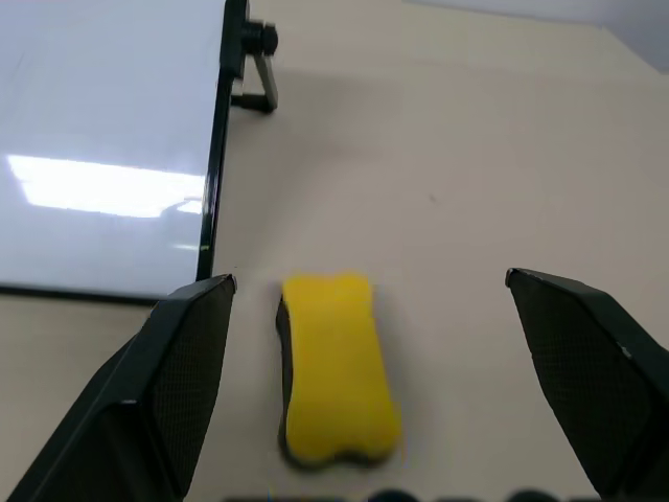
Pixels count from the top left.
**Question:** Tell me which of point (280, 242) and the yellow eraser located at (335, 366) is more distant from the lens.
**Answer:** Point (280, 242), it's more distant.

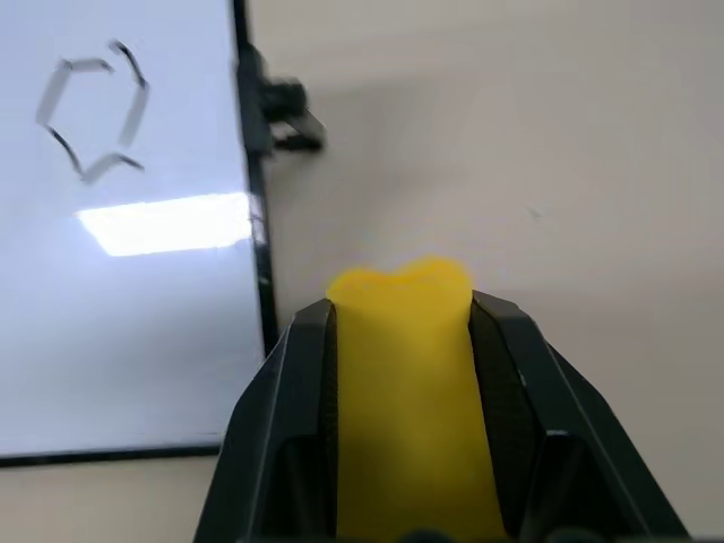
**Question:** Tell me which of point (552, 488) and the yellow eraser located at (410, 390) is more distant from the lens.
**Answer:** The yellow eraser located at (410, 390), it's more distant.

